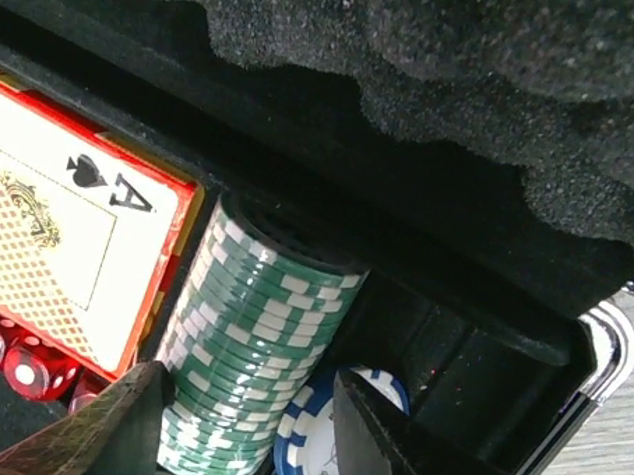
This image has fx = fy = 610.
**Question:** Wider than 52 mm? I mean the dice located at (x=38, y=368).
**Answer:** no

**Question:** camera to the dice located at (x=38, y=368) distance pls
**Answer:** Its depth is about 7.4 in.

